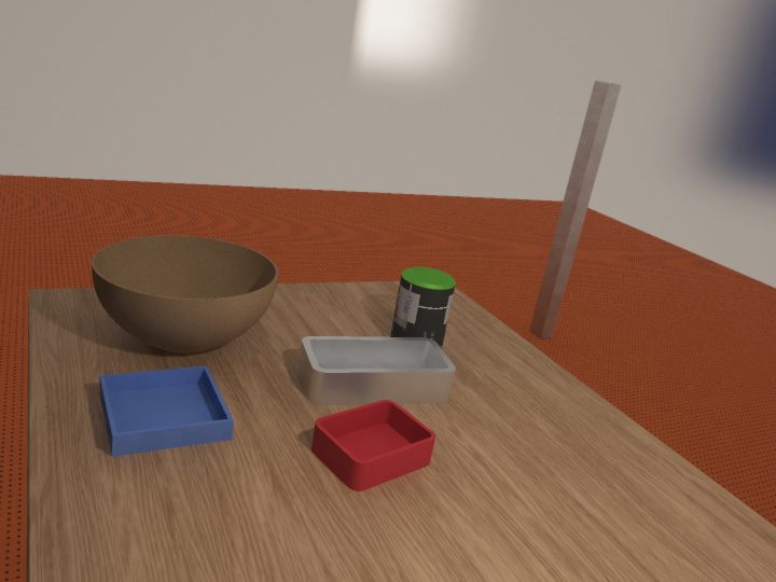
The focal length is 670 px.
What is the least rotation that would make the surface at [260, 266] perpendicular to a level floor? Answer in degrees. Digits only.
6
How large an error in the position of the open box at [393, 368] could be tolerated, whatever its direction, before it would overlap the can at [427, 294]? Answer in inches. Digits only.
0.6
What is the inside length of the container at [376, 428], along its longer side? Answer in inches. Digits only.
3.7
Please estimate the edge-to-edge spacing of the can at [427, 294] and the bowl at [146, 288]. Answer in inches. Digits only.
6.4
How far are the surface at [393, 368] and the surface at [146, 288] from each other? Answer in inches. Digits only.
13.6
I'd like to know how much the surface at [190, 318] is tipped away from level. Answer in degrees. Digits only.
80
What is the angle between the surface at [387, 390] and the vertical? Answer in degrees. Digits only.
0
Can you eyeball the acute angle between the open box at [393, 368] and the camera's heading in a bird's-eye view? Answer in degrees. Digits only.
69
